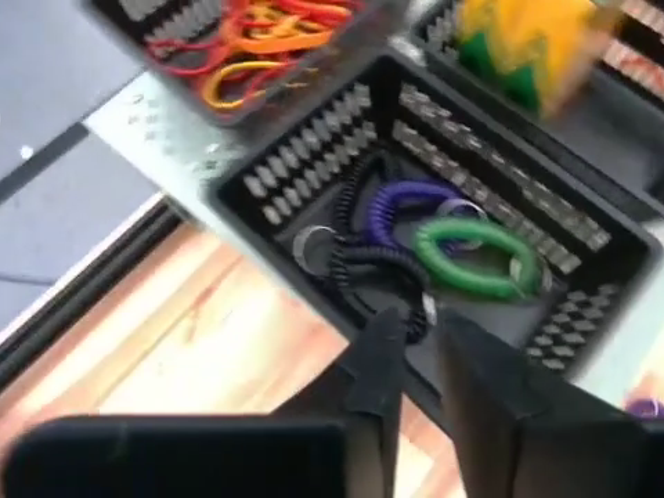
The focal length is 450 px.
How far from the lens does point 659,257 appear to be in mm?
164

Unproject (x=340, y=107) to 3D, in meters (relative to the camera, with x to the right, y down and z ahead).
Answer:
(0.005, -0.069, 0.218)

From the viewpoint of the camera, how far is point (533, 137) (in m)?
0.191

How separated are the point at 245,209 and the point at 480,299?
12.1cm

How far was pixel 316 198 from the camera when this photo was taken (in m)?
0.243

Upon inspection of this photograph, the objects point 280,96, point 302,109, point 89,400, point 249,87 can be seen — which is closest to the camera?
point 302,109

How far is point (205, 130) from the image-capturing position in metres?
0.266

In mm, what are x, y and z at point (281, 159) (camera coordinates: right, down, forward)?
(-23, -42, 213)

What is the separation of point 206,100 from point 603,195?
212 mm

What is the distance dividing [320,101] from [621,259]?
0.152 meters

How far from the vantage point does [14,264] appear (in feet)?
4.581

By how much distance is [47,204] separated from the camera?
145.8cm

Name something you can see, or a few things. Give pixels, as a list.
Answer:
- mesh tray (584, 311)

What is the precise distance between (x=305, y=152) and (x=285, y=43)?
3.29 inches

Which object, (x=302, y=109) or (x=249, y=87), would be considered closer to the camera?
(x=302, y=109)

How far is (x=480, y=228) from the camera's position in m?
0.215

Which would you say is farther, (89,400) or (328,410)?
(89,400)

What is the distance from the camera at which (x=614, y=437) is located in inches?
1.39
